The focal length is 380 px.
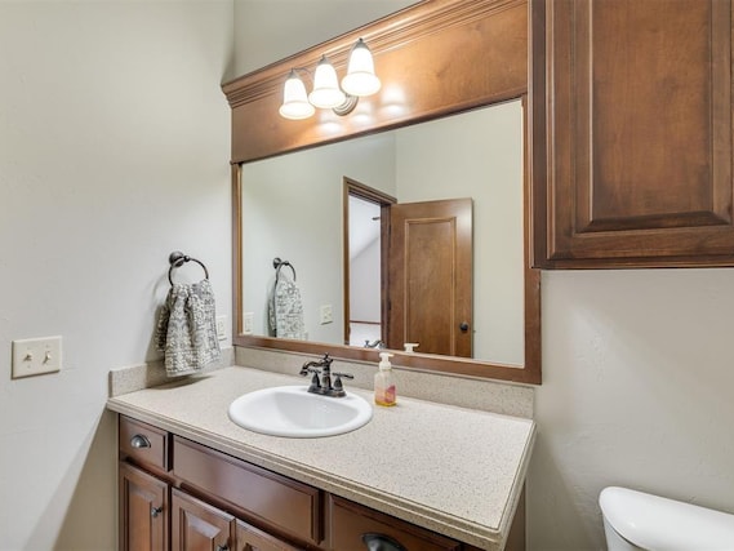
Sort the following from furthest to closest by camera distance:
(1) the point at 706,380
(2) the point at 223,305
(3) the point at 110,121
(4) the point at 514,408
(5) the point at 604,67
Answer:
(2) the point at 223,305 → (3) the point at 110,121 → (4) the point at 514,408 → (1) the point at 706,380 → (5) the point at 604,67

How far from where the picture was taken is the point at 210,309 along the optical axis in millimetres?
1567

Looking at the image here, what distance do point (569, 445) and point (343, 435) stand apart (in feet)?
2.12

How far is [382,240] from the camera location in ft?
4.83

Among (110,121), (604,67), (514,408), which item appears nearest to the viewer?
(604,67)

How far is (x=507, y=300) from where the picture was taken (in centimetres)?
120

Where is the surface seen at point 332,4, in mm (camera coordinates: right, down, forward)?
(-141, -1103, 1532)

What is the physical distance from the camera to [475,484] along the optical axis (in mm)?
778

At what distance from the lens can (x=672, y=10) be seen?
0.71 m

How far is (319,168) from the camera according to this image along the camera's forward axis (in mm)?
1658

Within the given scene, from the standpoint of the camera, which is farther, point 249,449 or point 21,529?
point 21,529

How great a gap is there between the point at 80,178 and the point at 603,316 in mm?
1712

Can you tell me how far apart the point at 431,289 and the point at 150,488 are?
1.16 meters

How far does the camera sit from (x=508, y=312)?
1.19 m

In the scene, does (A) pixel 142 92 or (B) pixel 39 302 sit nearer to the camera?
(B) pixel 39 302

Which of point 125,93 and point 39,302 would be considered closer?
point 39,302

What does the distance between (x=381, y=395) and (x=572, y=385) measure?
570mm

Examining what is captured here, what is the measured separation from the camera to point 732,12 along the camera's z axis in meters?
0.67

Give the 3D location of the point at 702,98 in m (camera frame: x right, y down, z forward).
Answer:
(0.62, -0.32, 0.69)

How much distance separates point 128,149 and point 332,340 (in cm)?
108

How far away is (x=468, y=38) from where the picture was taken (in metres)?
1.20

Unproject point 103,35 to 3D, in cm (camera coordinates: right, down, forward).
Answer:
(-94, -86, 135)

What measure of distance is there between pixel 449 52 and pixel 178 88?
112 centimetres
